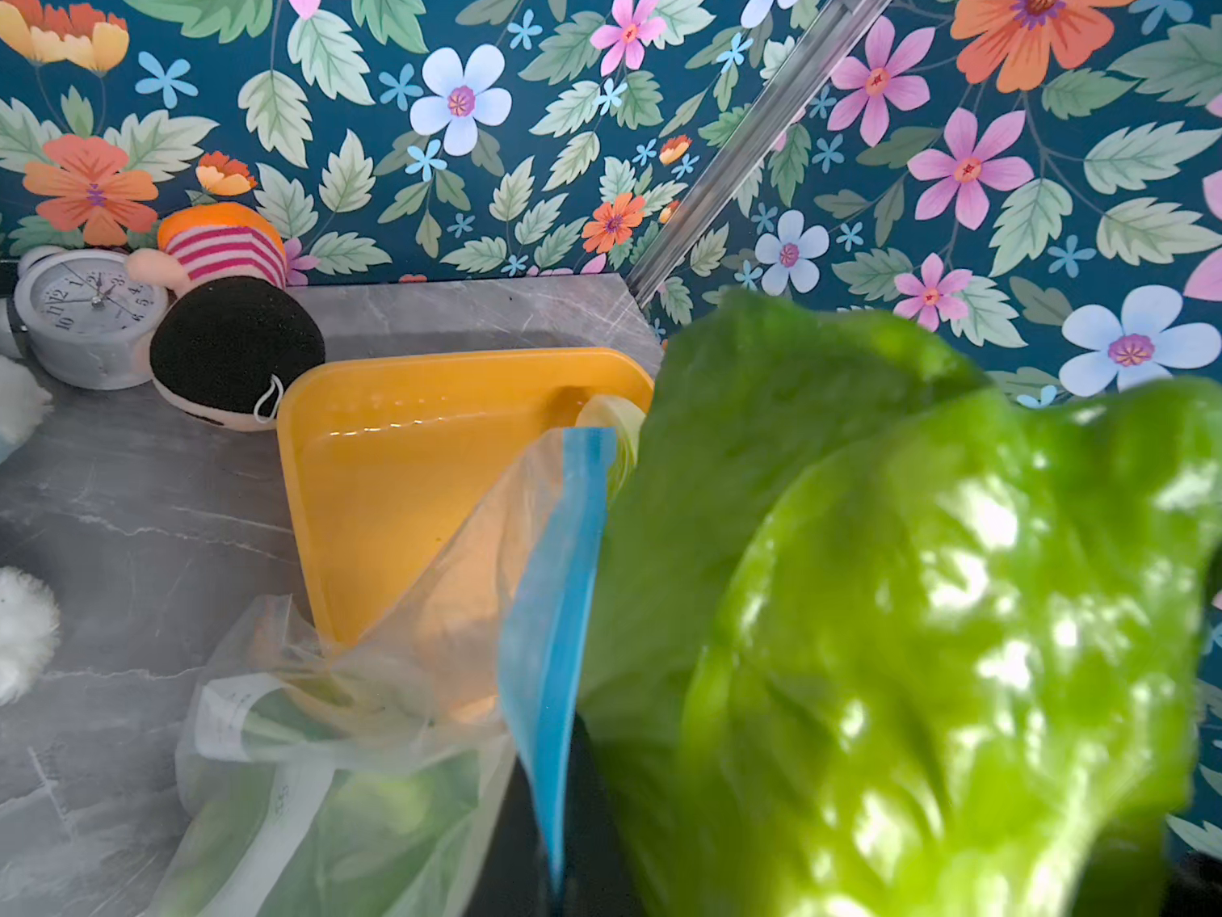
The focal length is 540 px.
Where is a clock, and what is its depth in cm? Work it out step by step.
Location: (76, 316)
Opposite edges: (58, 378), (88, 250)
Size in the image = √((88 − 58)² + (378 − 250)²) = 131 px
Physical size ≈ 8.7 cm
Depth = focal length × physical size ÷ size in the image = 540 × 8.7 ÷ 131 = 35.9 cm
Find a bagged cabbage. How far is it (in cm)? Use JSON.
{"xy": [1018, 551], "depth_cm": 5.7}
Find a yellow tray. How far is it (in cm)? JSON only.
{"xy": [399, 434], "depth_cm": 46.9}
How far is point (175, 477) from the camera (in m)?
0.379
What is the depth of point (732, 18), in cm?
49.8
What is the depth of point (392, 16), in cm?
37.5
